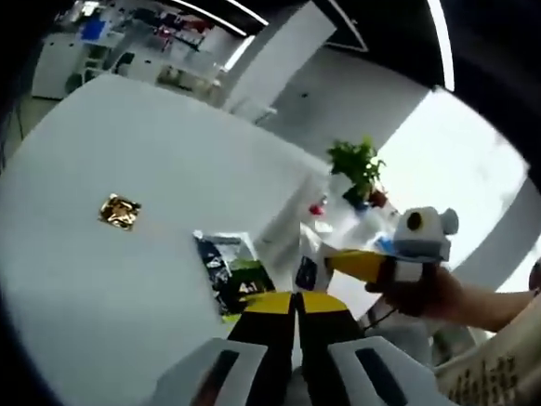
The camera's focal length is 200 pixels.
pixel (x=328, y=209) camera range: 82.4 cm.
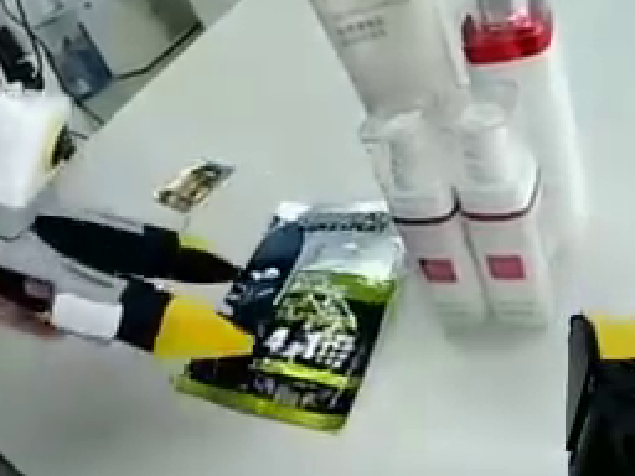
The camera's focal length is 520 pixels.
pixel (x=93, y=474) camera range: 27.2 cm.
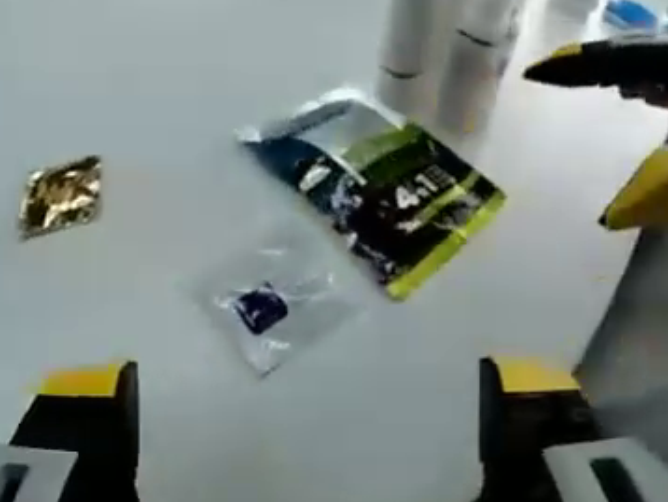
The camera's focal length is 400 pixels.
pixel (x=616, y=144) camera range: 32.8 cm.
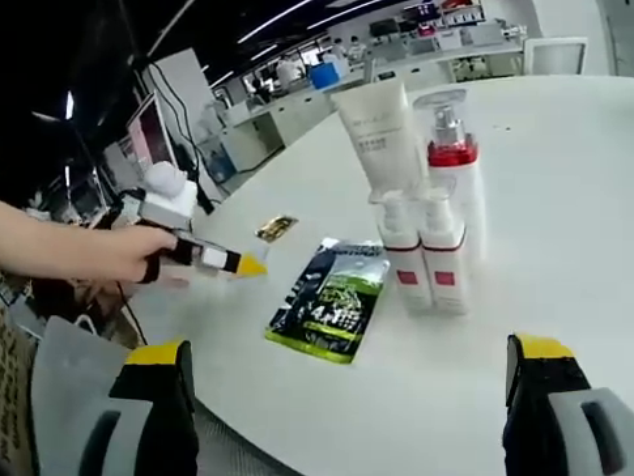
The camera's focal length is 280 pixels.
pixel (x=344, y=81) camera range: 248.9 cm.
